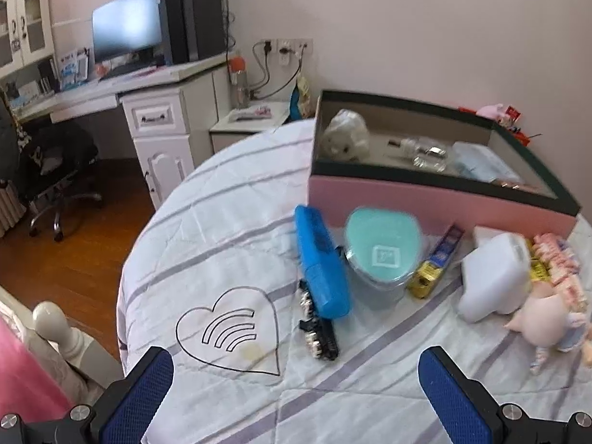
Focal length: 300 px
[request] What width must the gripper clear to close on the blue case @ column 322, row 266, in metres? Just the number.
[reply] 0.025
